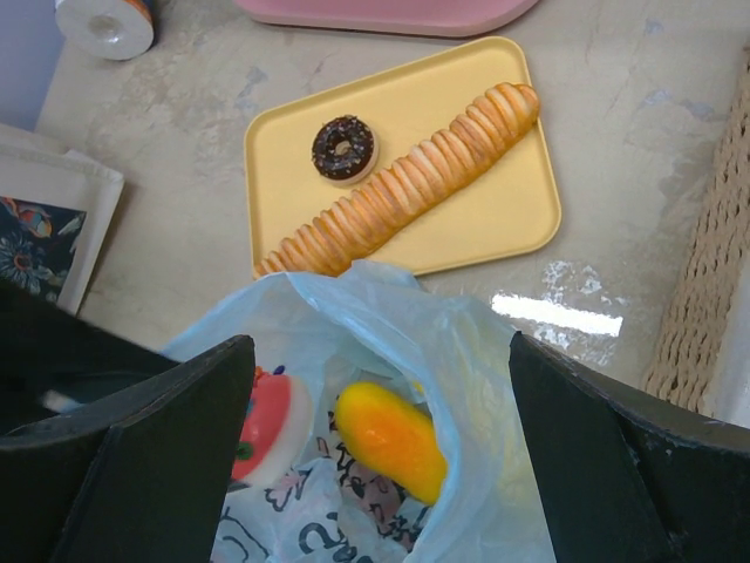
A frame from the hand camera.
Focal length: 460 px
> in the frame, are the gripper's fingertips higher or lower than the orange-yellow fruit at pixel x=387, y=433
Higher
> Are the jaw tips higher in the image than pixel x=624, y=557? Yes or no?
Yes
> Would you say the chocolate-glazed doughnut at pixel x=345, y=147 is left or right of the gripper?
left
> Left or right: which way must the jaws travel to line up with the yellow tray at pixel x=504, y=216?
right
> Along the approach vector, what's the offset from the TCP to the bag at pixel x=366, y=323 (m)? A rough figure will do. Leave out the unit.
0.07
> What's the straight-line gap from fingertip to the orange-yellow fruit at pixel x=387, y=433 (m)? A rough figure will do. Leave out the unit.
0.24
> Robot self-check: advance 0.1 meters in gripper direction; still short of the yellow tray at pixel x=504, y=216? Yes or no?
Yes
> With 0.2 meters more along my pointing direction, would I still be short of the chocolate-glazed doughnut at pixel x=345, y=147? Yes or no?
Yes
